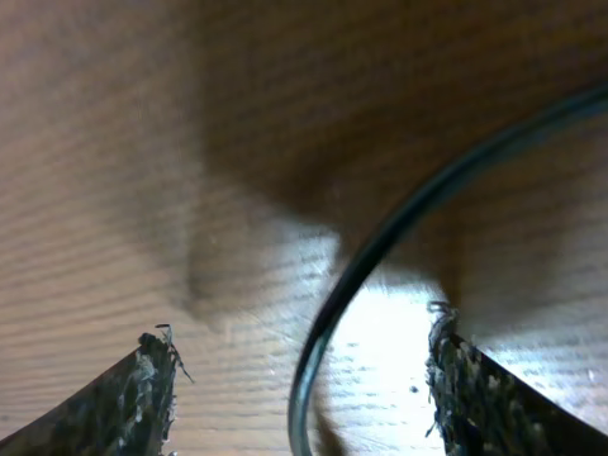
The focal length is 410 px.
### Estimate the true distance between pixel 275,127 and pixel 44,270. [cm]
~8.4 centimeters.

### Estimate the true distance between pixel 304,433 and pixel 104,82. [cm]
~10.6 centimeters.

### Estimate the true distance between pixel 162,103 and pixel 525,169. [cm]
~7.3 centimeters.

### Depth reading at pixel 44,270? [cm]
~11.7 centimeters.

